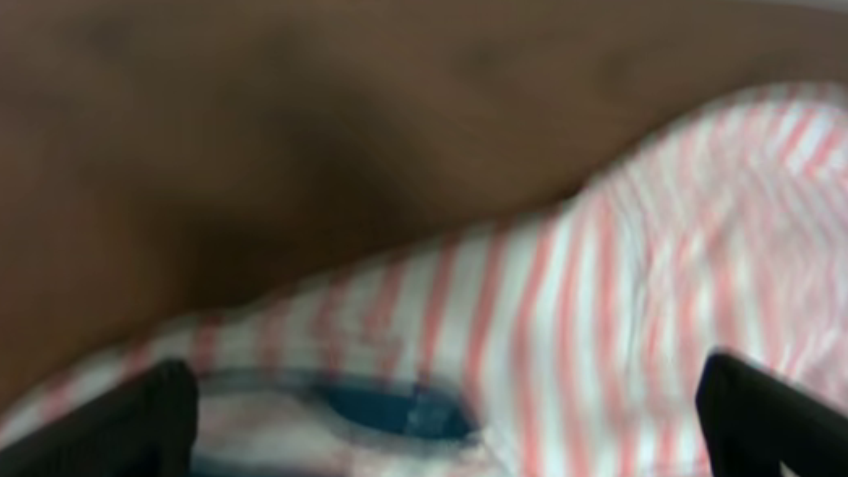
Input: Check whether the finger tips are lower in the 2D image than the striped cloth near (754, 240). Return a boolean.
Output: True.
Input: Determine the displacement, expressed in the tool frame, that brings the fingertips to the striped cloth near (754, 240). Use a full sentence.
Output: It's 186 mm right, 88 mm down and 193 mm forward in the gripper's frame.
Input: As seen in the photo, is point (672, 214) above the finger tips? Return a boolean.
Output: True.
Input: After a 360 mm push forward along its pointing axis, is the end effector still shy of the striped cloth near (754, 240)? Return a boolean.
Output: False
